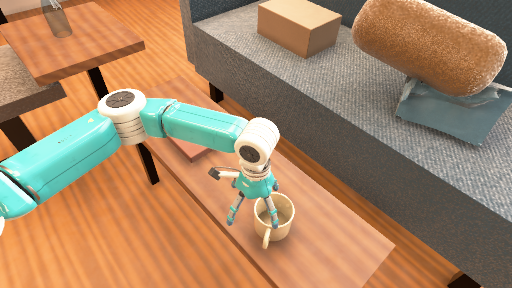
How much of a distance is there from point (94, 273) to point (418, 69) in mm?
1366

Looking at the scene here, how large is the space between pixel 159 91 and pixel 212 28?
0.523 m

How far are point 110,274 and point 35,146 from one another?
813 millimetres

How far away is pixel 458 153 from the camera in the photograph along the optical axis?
3.236ft

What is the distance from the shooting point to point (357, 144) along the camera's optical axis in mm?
1099

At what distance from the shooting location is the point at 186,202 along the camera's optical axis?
138.1cm

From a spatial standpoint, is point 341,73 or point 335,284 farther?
point 341,73

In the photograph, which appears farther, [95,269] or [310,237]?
[95,269]

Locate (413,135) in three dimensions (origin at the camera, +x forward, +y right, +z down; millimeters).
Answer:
(1037, 538, -29)

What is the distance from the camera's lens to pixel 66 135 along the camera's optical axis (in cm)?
54.7

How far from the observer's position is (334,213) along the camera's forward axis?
84.2cm

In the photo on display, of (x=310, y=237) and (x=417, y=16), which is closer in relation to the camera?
(x=310, y=237)

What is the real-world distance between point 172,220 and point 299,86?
0.783m

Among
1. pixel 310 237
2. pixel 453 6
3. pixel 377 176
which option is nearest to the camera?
pixel 310 237

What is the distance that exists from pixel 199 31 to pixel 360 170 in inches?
40.40

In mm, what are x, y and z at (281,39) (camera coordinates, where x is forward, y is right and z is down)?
(1397, 117, -481)

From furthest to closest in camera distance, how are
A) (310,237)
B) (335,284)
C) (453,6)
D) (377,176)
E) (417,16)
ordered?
(453,6) → (377,176) → (417,16) → (310,237) → (335,284)

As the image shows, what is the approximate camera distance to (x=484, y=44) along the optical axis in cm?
90.1

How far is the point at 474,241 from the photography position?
93.1 centimetres

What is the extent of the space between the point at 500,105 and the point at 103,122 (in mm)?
1122

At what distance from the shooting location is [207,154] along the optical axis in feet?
3.198

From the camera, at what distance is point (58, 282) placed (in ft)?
3.701

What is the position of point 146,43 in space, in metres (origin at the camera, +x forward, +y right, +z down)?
(2.335, -0.842, -0.773)
